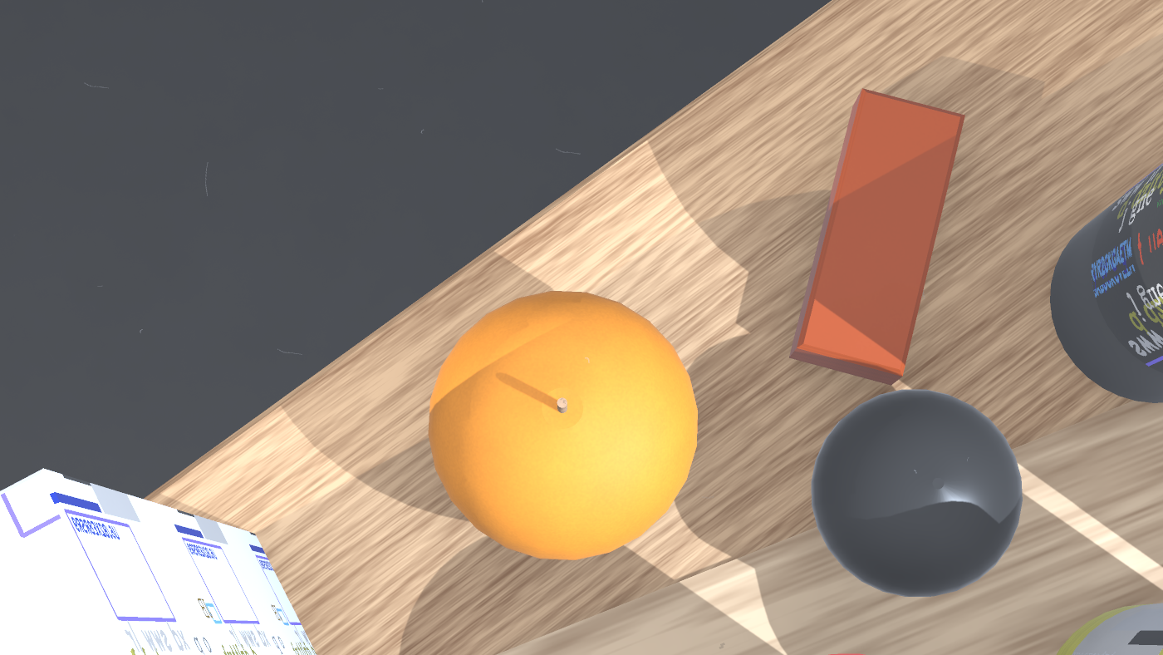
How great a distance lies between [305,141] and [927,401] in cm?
93.0

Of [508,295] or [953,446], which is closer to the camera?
[953,446]

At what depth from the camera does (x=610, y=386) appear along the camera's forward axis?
41.8cm

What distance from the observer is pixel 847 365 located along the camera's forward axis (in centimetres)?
47.2

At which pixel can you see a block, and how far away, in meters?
[877, 237], 0.473 meters

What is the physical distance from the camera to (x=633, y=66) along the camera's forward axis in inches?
51.58

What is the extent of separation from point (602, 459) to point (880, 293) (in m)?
0.11

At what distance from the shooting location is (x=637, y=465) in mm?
419

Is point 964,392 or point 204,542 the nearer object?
point 204,542

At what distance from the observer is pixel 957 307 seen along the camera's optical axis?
48.9 cm

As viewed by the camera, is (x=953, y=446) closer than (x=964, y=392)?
Yes

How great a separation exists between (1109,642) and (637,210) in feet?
0.59

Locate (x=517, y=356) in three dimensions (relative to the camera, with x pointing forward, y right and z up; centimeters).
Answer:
(42.1, -1.7, -0.7)

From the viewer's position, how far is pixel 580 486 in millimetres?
416

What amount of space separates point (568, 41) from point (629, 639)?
2.960 ft

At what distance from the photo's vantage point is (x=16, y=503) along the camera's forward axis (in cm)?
28.3

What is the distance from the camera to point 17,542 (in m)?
0.28

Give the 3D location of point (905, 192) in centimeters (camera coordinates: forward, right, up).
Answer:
(47.5, 9.4, 3.9)
